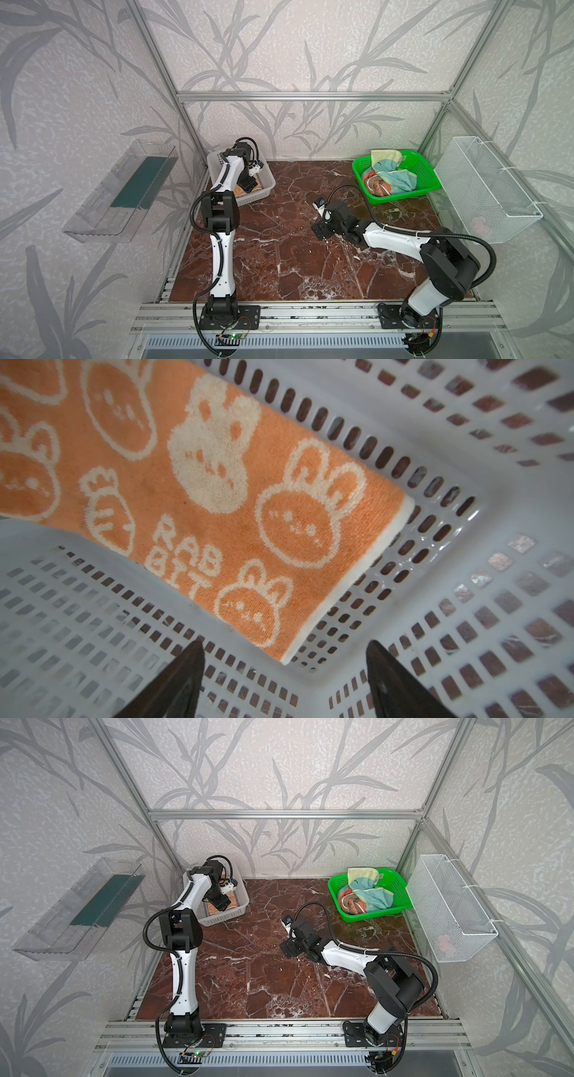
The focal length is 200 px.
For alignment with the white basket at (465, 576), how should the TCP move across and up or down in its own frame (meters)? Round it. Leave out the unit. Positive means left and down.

-0.11, -0.02

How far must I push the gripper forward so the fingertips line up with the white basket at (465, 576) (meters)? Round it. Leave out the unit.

0.03

